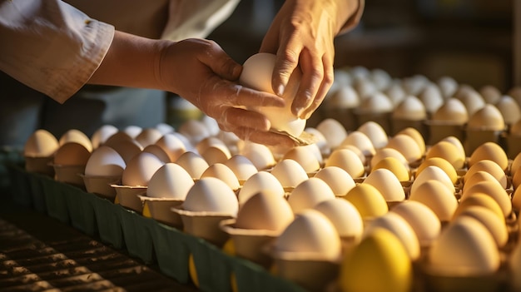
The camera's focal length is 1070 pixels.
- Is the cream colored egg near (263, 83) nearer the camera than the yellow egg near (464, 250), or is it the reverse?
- The yellow egg
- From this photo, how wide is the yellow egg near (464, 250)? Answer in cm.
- 4.5 centimeters
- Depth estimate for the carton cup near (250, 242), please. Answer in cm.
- 75.1 centimeters
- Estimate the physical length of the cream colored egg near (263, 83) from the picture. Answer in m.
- 0.080 meters
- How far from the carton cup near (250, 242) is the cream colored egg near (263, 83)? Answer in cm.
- 20.9 centimeters
